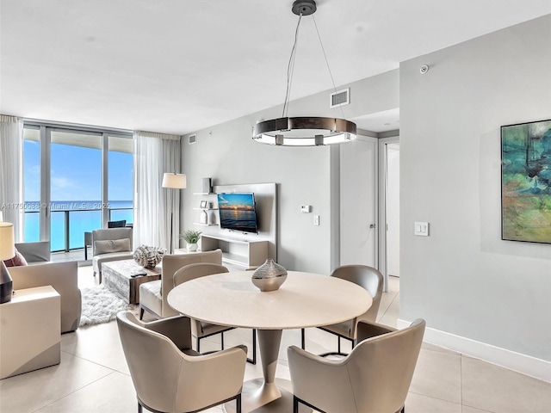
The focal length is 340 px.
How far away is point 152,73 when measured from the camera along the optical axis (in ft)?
12.3

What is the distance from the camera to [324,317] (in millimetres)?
1701

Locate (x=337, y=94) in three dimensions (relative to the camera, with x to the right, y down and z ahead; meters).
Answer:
(0.74, -1.34, 4.10)

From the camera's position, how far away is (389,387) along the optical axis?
144 centimetres

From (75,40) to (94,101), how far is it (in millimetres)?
2109

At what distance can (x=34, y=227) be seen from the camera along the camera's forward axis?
20.2 feet

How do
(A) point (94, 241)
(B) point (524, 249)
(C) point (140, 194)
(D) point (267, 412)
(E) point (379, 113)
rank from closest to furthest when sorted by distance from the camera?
(D) point (267, 412) → (B) point (524, 249) → (E) point (379, 113) → (A) point (94, 241) → (C) point (140, 194)

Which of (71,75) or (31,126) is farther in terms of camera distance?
(31,126)

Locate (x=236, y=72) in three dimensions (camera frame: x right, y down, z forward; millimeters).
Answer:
(-420, -1437, 3699)

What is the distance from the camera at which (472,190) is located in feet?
9.55

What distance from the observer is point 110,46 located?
121 inches

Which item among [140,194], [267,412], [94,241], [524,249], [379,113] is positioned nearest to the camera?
[267,412]

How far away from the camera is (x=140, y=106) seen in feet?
16.7

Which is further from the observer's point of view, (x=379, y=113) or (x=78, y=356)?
(x=379, y=113)

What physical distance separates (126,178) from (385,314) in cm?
596

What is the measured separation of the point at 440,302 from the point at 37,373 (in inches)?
132

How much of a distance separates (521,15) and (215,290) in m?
2.92

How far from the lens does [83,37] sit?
2.88 metres

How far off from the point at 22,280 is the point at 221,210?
10.7ft

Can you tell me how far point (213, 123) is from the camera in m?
6.25

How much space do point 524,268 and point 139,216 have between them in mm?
6411

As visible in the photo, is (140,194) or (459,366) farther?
(140,194)

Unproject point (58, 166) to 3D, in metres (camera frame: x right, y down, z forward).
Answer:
(-4.12, -0.76, 6.57)
